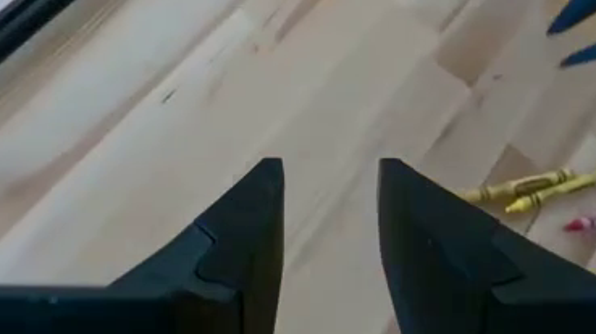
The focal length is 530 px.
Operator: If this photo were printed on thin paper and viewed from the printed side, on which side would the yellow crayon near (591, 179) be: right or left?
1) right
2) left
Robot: 1
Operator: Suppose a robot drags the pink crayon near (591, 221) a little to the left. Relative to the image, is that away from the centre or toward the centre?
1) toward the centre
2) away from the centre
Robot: 1
